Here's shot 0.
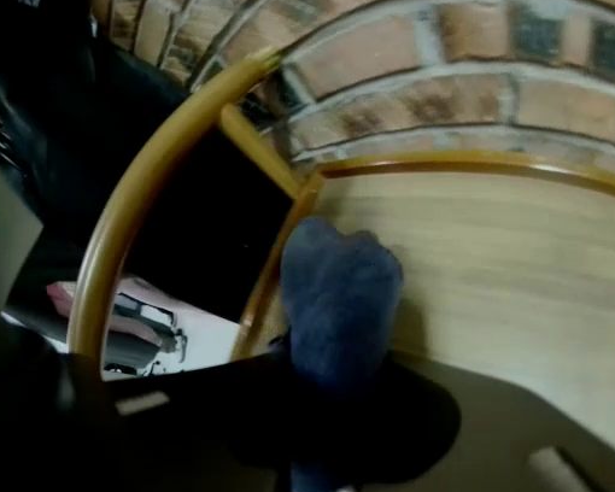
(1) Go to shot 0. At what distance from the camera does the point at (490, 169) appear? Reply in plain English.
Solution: Measured from the camera, the point at (490, 169) is 7.7 cm away.
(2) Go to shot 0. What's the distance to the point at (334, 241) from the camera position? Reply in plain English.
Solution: The estimated depth of the point at (334, 241) from the camera is 10.9 cm.
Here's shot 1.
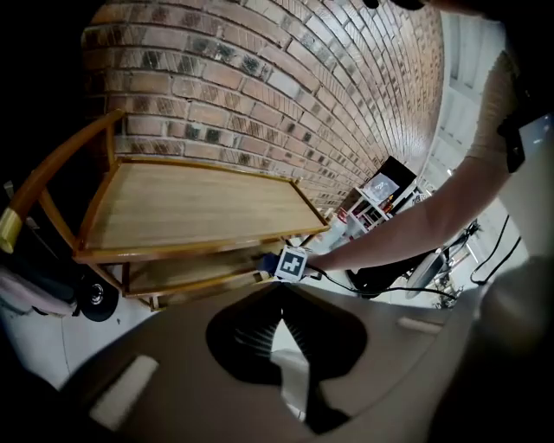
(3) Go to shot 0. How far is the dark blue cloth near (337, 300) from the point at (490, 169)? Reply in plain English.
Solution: The 3D distance between the dark blue cloth near (337, 300) and the point at (490, 169) comes to 12.6 cm.
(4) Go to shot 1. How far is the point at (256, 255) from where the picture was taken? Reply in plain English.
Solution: The distance from the camera to the point at (256, 255) is 48.6 cm.
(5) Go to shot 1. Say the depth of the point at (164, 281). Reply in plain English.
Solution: The depth of the point at (164, 281) is 27.1 cm.
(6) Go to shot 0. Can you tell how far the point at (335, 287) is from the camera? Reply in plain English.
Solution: As far as I can tell, the point at (335, 287) is 8.8 cm from the camera.
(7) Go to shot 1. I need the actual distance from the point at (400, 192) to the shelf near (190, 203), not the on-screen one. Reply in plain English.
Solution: From the point at (400, 192) to the shelf near (190, 203) it is 154.8 cm.
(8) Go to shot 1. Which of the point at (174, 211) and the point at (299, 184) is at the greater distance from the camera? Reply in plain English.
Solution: Of the point at (174, 211) and the point at (299, 184), the more distant from the viewpoint is the point at (299, 184).
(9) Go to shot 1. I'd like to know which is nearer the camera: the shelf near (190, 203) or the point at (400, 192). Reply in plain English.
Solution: Between the shelf near (190, 203) and the point at (400, 192), the lens is nearest to the shelf near (190, 203).
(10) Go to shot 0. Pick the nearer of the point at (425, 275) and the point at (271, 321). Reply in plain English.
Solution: Between the point at (425, 275) and the point at (271, 321), the one closer to the camera is the point at (425, 275).
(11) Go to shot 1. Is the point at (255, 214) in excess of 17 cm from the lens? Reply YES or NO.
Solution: YES
